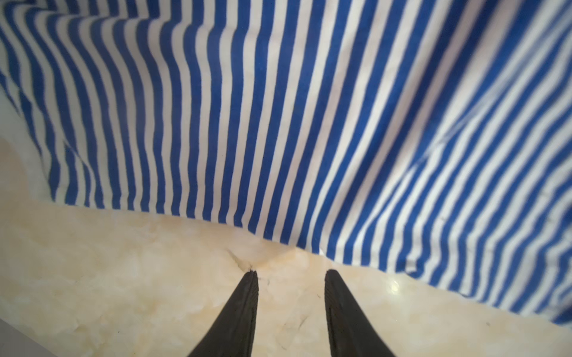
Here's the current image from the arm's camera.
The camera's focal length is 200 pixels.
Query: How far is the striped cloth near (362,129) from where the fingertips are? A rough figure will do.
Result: 0.08 m
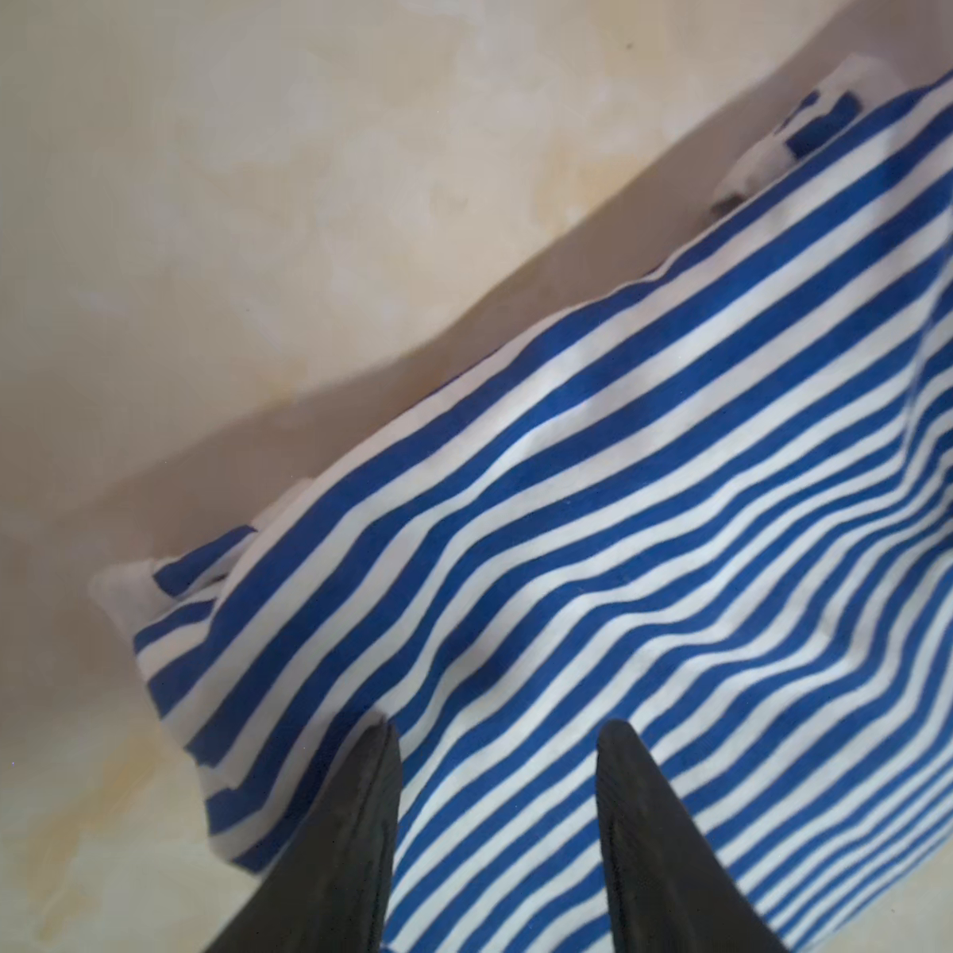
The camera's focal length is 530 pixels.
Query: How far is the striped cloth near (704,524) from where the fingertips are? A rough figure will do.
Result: 0.06 m
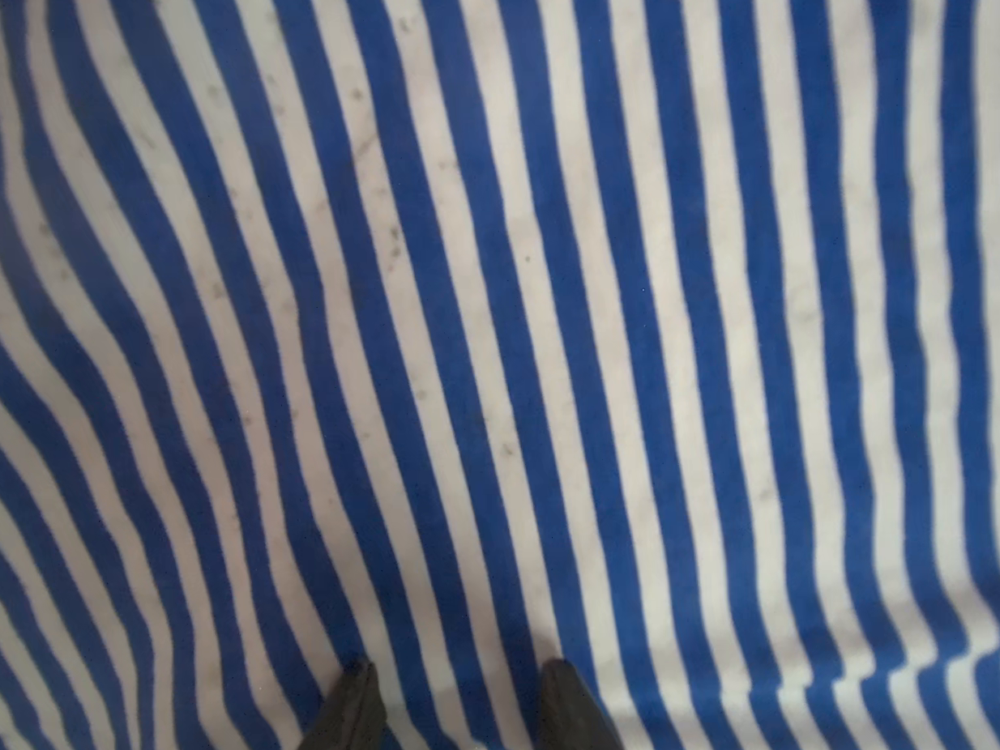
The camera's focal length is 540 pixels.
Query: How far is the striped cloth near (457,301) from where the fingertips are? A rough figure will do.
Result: 0.07 m
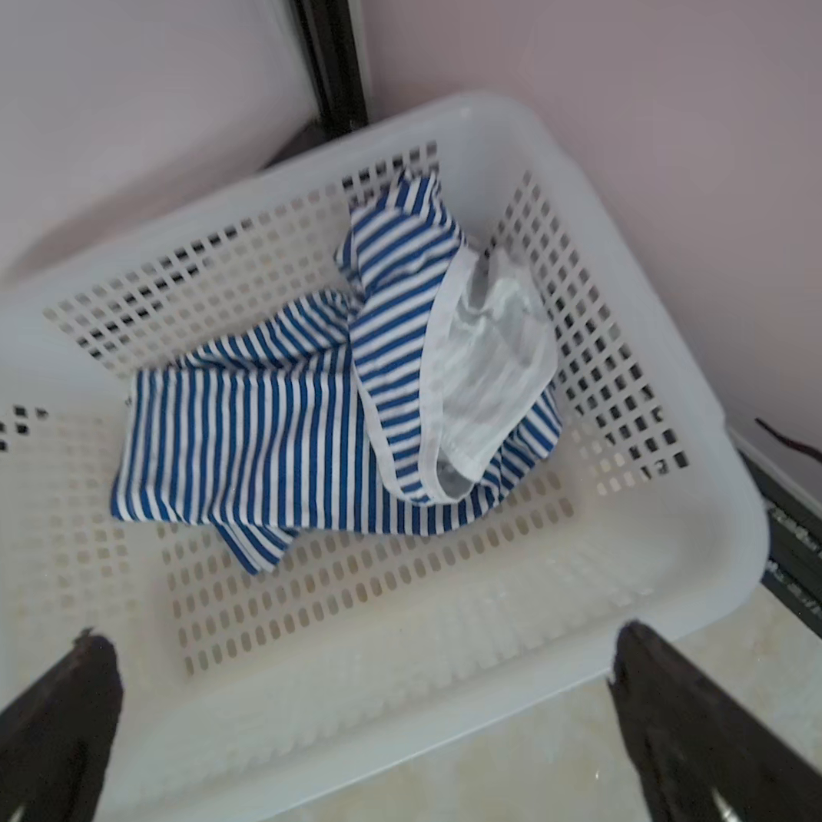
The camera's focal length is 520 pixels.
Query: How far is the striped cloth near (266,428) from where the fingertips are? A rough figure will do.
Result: 0.24 m
